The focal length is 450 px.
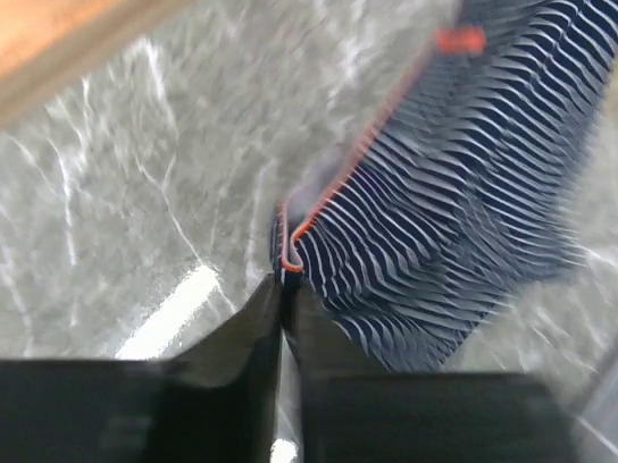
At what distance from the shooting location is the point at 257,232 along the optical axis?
0.342 meters

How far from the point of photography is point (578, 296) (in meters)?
0.367

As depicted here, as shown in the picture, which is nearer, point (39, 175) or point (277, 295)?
point (277, 295)

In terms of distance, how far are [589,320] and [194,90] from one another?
0.373 metres

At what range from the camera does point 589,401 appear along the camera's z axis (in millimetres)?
355

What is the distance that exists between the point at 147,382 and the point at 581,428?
41.8cm

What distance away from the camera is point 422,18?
0.387 meters

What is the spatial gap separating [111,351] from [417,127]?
25.7 centimetres

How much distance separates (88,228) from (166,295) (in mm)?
77

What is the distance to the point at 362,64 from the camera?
37.3 centimetres

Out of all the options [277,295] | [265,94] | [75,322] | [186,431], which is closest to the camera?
[186,431]

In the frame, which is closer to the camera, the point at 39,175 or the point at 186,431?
the point at 186,431

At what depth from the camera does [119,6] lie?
30.8 cm

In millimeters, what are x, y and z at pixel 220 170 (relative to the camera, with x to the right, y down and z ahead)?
(-68, -47, 345)

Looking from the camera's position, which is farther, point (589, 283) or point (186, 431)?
point (589, 283)

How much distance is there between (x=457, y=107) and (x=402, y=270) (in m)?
0.096

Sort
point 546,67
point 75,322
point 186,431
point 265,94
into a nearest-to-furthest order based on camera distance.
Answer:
point 186,431 → point 546,67 → point 75,322 → point 265,94

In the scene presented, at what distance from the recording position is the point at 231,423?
5.0 centimetres

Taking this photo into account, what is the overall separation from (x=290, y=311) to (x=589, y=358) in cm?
35.1

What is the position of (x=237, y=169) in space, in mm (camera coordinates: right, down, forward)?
(-55, -48, 347)

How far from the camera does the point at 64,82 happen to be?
332mm

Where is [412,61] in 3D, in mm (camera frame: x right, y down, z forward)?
(89, -146, 380)

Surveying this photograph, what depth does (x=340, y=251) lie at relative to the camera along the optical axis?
216mm
